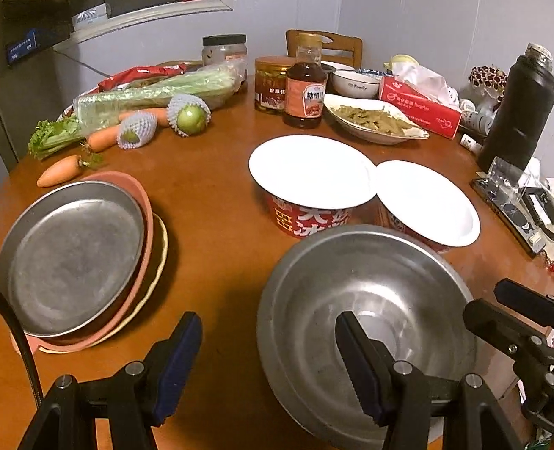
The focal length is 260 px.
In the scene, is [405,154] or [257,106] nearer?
[405,154]

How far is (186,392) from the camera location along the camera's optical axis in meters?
0.129

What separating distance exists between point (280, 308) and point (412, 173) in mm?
188

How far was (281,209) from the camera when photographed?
201 millimetres

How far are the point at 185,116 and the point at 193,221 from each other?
0.180 meters

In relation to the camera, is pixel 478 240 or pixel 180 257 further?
pixel 478 240

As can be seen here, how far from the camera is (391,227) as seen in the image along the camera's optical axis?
0.193 meters

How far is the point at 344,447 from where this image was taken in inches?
3.10

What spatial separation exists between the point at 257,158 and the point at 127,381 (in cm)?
19.0

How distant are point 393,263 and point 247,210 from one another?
0.140 metres

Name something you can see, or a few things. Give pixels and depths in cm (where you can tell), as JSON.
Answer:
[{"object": "round wooden table", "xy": [214, 190], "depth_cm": 26.6}, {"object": "sauce bottle", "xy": [305, 93], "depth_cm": 34.0}, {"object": "large steel bowl", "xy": [367, 324]}]

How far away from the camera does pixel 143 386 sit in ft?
0.206

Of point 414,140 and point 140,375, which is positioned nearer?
point 140,375

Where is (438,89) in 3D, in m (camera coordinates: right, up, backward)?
(0.328, 0.286, -0.402)

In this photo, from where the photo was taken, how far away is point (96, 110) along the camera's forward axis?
1.044 ft

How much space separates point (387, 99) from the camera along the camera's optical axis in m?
0.449

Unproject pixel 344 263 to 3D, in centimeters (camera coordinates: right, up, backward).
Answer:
(4.7, -2.6, -17.4)

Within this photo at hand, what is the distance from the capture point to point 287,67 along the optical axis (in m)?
0.363
